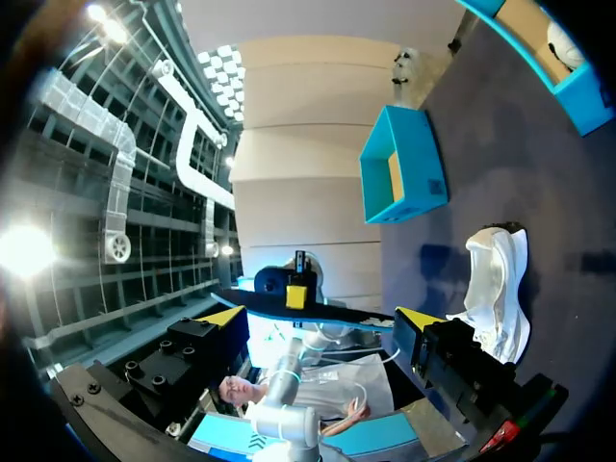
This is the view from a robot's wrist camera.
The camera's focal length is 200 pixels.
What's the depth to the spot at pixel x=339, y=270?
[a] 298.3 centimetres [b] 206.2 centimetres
b
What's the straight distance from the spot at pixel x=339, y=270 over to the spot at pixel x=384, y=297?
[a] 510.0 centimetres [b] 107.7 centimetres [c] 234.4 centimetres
b
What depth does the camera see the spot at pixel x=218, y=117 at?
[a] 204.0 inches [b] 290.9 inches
a
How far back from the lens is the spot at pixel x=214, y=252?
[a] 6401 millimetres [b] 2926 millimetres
a
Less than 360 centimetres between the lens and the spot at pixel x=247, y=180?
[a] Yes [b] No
a
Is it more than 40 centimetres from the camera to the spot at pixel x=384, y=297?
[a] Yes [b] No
a
